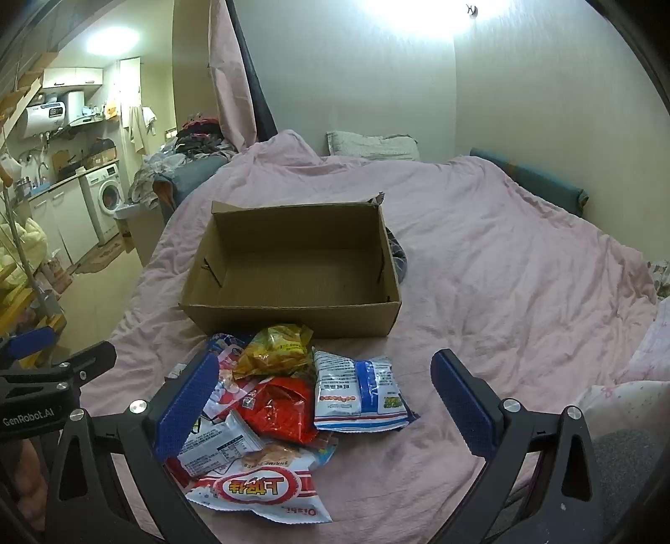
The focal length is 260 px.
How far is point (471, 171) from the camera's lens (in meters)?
1.00

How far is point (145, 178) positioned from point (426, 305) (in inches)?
41.64

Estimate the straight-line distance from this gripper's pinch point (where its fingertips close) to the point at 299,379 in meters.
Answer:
0.15

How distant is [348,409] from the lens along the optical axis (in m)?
0.21

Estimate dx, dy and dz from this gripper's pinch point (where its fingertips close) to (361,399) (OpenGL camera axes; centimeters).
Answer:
(3.2, -7.4, -8.6)

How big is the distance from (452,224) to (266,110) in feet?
3.88

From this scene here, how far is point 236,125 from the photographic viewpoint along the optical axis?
103.4cm

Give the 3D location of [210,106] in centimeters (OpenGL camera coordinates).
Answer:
(-70.7, 106.8, -123.3)

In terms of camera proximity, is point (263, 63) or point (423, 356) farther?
point (263, 63)

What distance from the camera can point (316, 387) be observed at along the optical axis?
222mm

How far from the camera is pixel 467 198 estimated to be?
83.0 cm

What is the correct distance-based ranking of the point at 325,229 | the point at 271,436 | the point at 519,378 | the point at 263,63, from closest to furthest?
the point at 271,436, the point at 519,378, the point at 325,229, the point at 263,63

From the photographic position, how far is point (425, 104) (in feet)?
4.78

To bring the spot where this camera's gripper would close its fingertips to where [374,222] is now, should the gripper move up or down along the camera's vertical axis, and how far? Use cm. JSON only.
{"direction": "up", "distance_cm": 12.9}

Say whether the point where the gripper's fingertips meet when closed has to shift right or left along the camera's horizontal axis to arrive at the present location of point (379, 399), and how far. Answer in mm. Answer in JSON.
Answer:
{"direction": "right", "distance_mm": 50}

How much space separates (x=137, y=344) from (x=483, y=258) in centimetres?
69.5

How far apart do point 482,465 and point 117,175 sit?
3.48m

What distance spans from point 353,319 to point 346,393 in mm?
110

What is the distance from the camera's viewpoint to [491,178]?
0.93 m

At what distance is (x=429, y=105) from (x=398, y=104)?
0.23 meters

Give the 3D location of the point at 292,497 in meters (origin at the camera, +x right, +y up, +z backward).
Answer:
(-0.023, -0.163, -0.140)

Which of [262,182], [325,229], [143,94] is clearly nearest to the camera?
[325,229]

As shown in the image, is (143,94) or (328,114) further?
(143,94)

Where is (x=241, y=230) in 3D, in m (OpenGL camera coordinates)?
(-0.145, 0.084, -0.432)

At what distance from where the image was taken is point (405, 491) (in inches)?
6.79

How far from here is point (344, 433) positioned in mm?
233
